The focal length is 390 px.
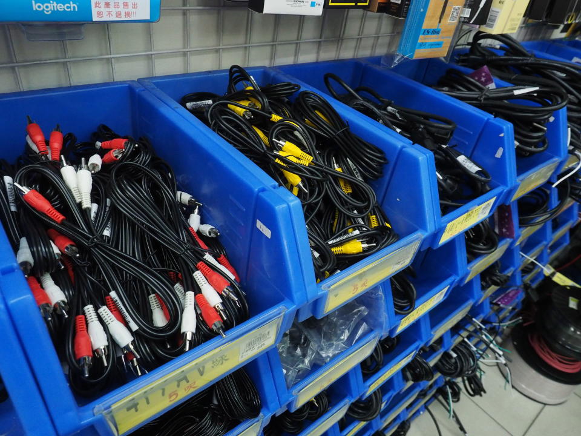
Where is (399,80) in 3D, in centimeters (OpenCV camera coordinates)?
(28, -36, 100)

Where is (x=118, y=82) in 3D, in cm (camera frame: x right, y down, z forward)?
(-32, -25, 72)

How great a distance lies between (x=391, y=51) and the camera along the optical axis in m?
1.08

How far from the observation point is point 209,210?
2.03 feet

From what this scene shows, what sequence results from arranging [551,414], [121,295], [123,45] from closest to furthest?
[121,295], [123,45], [551,414]

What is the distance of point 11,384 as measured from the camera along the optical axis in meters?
0.33

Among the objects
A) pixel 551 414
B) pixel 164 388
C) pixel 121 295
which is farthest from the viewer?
pixel 551 414

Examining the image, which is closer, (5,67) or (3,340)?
(3,340)

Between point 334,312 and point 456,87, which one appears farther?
point 456,87

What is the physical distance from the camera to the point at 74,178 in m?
0.54

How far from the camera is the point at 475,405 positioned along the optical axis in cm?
158

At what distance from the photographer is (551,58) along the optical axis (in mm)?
1477

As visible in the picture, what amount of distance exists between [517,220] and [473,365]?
0.60 meters

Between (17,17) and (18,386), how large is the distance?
43cm

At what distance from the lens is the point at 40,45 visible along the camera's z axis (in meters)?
0.66

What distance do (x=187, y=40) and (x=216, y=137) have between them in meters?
0.35

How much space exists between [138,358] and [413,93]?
865 mm

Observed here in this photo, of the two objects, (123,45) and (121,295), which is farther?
(123,45)

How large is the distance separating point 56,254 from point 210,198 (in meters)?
0.22

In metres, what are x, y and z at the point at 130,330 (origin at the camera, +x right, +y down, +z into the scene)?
(-0.19, 0.14, 0.47)

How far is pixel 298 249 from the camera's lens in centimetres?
49

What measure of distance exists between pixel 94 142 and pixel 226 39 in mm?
377

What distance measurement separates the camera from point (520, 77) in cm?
112
